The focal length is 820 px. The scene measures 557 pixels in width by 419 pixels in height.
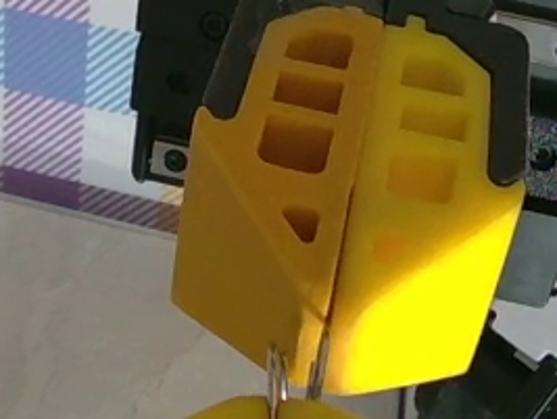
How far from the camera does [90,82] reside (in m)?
0.809

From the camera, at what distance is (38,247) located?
2.413 ft

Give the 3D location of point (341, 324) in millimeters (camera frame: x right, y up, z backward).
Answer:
(8, -14, -104)

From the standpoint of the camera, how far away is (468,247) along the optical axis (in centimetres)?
11.2

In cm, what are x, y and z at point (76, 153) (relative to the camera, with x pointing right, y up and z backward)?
(-21.1, 5.9, -85.2)

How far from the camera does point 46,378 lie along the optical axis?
23.71 inches

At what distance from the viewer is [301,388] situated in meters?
0.112

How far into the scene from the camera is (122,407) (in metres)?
0.590

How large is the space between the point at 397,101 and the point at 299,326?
0.137 feet

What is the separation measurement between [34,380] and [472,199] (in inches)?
21.16

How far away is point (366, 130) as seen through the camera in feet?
0.403

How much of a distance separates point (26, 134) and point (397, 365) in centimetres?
79.6

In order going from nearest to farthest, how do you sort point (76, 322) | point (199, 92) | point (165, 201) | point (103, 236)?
1. point (199, 92)
2. point (76, 322)
3. point (103, 236)
4. point (165, 201)

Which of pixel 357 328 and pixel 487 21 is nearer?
pixel 357 328

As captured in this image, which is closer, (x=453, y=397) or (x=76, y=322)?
(x=453, y=397)

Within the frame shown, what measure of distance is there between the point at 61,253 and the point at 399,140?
0.650 m

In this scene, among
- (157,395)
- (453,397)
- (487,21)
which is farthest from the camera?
(157,395)

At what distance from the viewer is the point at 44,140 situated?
85.0cm

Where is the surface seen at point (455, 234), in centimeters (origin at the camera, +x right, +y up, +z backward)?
(2.4, -0.3, -11.2)

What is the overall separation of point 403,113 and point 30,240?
664 millimetres

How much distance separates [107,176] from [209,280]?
0.757 m

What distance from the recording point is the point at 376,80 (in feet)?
0.427

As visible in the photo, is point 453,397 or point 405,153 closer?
point 405,153
